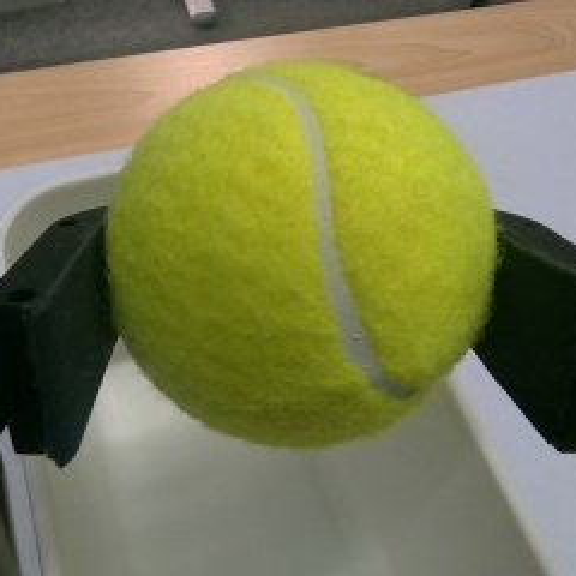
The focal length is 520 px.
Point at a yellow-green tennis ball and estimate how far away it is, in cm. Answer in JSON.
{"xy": [301, 238], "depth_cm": 5.9}
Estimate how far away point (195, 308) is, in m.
0.06
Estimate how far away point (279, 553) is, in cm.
17.9
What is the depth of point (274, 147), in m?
0.06
